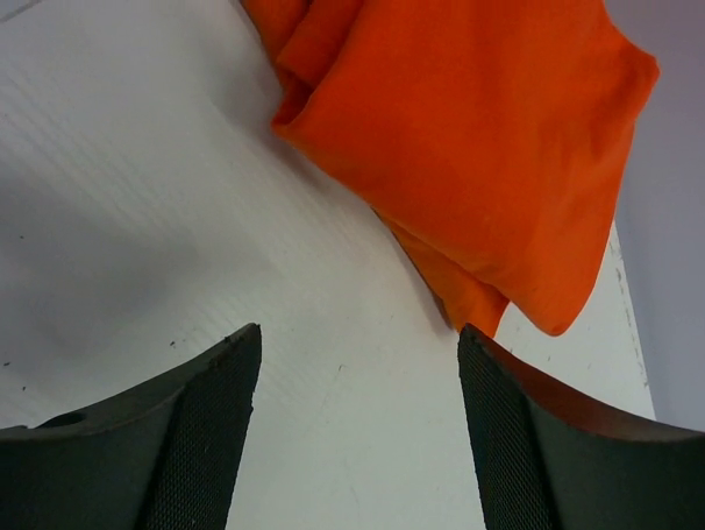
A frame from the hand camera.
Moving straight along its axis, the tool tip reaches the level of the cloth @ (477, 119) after 10 centimetres.
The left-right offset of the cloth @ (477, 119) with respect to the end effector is 5 centimetres to the right.
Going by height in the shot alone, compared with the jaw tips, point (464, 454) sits lower.
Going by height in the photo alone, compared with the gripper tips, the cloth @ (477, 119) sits higher.
